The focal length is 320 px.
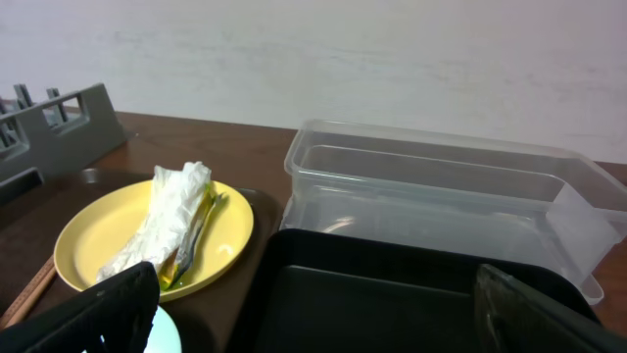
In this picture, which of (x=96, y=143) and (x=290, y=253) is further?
(x=96, y=143)

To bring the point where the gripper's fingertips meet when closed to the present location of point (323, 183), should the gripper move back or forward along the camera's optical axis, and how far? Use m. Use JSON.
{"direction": "forward", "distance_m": 0.192}

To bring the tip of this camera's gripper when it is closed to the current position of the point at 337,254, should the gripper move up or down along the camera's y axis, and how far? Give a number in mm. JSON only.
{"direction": "down", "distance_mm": 42}

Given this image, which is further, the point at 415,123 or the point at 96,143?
the point at 415,123

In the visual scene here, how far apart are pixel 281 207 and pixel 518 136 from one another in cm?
47.9

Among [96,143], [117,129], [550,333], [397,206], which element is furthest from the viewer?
[117,129]

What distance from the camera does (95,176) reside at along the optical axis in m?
0.422

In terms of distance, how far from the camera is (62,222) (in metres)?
0.351

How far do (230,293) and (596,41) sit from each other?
0.651 meters

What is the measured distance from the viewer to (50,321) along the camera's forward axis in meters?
0.061

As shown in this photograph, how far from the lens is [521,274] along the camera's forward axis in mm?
287

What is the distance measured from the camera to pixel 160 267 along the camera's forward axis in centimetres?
27.9

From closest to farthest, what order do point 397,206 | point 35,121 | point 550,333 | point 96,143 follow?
point 550,333 → point 397,206 → point 35,121 → point 96,143

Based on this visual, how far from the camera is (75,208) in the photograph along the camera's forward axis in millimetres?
372

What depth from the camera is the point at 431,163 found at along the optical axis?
0.394 m

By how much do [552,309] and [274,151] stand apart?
49.0 centimetres

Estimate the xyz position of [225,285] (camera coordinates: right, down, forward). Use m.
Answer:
(-0.079, 0.102, 0.294)

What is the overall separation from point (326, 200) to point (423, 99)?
0.366 metres

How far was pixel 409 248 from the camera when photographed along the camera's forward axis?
0.963ft

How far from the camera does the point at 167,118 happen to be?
63.7 centimetres

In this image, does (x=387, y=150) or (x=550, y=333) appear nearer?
(x=550, y=333)

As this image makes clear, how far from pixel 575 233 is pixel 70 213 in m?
0.537

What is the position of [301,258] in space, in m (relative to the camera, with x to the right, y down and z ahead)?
(-0.009, 0.083, 0.316)

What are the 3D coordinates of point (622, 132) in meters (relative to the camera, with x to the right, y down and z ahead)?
(0.559, -0.076, 0.565)

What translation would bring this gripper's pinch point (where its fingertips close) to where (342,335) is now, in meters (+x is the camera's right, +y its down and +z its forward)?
(0.026, 0.097, 0.165)

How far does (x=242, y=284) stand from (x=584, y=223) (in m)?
0.318

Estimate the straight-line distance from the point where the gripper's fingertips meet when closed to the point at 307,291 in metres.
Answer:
0.213
